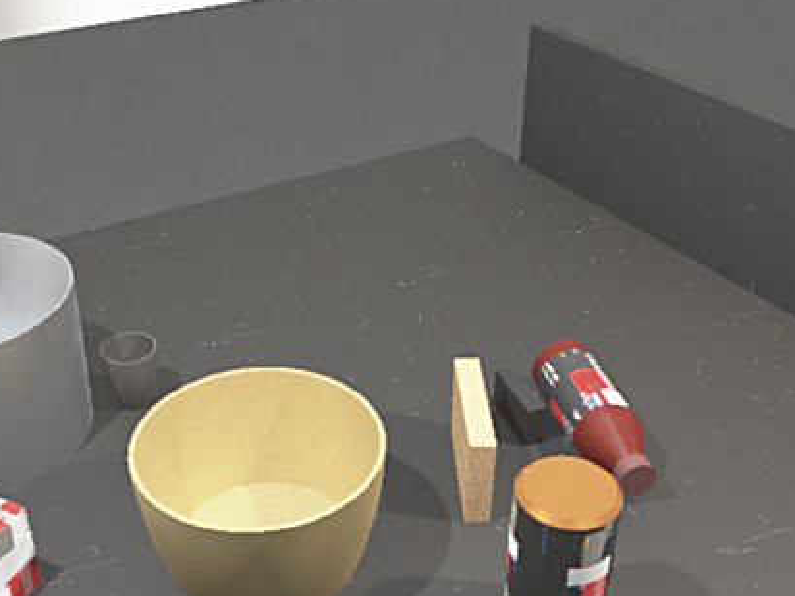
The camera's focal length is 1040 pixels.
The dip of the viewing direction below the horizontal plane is 31 deg.
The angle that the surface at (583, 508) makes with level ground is 1 deg.
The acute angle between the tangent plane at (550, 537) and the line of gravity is 0 deg.
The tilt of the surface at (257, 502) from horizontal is 0 deg.
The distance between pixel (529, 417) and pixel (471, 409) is 8.5 centimeters.
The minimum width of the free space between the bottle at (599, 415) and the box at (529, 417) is 1.3 centimeters.
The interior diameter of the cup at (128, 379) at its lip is 4.5 centimeters.
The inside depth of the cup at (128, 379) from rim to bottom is 5.0 centimeters.
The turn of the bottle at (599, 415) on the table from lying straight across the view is 76 deg.
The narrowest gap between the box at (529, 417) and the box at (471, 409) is 3.0 centimeters.
